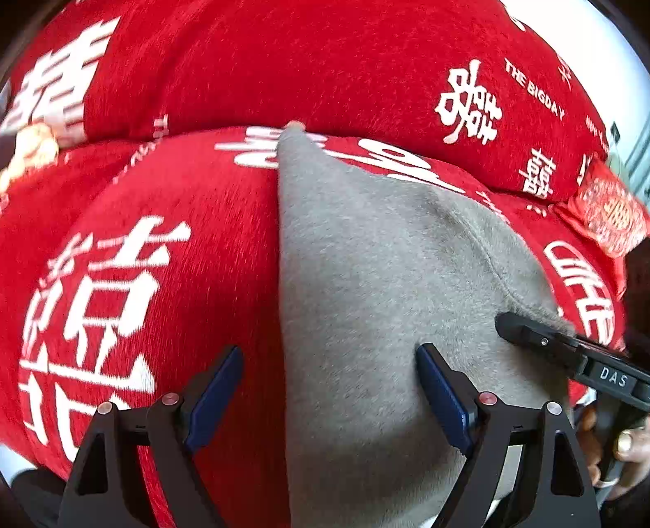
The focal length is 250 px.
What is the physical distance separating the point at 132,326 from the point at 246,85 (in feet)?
1.254

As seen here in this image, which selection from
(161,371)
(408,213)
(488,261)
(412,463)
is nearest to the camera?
(412,463)

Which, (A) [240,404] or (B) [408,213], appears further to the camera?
(B) [408,213]

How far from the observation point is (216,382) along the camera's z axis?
3.24 inches

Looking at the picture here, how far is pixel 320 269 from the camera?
0.114 m

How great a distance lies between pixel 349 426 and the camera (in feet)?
0.259

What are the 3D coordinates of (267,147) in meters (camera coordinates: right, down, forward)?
(-0.081, -0.167, 0.328)

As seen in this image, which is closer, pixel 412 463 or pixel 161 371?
pixel 412 463

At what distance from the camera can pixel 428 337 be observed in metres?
0.113

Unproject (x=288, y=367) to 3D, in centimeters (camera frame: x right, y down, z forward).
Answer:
(-1.5, 4.2, 9.7)

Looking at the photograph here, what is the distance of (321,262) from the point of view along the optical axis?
0.382 ft

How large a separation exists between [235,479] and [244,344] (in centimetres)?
8.0

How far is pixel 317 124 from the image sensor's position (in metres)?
0.401

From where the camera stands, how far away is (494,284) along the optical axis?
5.81 inches

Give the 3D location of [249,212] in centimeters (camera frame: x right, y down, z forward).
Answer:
(-6.5, -4.5, 20.9)

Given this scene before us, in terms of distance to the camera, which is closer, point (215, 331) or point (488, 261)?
point (215, 331)

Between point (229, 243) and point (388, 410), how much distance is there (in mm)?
154

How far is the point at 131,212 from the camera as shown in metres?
0.186

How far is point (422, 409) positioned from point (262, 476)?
8.9cm

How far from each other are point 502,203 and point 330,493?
1.839 ft

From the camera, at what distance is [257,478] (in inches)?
3.65

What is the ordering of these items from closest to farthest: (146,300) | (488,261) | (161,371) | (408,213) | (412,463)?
(412,463)
(161,371)
(146,300)
(488,261)
(408,213)

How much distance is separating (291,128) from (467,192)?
1.080ft
